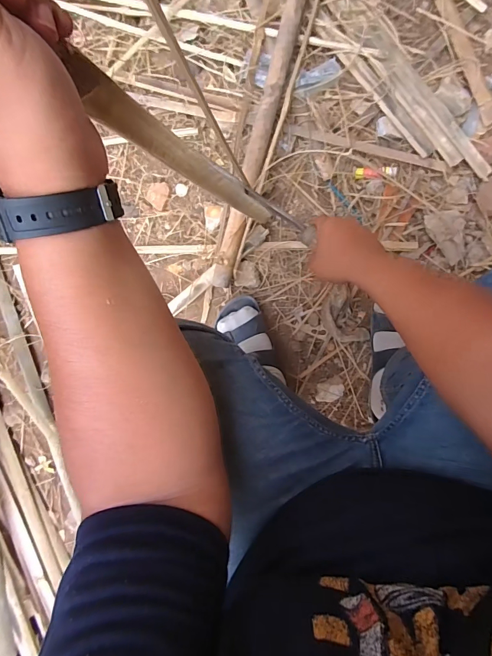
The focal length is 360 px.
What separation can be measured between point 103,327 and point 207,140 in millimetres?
626

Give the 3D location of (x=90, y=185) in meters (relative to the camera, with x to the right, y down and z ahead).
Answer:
(-0.086, -0.079, 0.199)

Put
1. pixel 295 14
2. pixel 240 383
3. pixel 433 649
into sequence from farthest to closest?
1. pixel 295 14
2. pixel 240 383
3. pixel 433 649

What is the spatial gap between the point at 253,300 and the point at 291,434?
369mm

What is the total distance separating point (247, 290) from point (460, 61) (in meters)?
0.559

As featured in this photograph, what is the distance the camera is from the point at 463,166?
2.117ft

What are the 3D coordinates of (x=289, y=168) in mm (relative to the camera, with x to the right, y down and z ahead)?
(83, -310, 688)

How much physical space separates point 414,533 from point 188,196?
66.7 cm

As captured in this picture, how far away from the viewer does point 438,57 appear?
0.649 metres

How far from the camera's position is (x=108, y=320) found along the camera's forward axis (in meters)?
0.214

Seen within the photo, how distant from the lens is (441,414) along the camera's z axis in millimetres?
365

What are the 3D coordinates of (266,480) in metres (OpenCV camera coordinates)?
(0.020, 0.149, 0.350)

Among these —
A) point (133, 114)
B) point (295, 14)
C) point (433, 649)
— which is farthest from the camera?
point (295, 14)

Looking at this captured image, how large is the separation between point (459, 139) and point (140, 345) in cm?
69.5

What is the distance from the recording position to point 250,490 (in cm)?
34.1

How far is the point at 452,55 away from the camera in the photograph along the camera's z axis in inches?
25.14

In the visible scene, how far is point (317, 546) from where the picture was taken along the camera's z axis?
0.278 m

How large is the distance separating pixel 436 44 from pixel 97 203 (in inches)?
30.18

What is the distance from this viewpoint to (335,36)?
0.632 m

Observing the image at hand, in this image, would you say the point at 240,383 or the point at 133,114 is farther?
the point at 240,383

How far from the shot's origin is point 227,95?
2.286 ft

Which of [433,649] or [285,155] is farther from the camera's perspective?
[285,155]
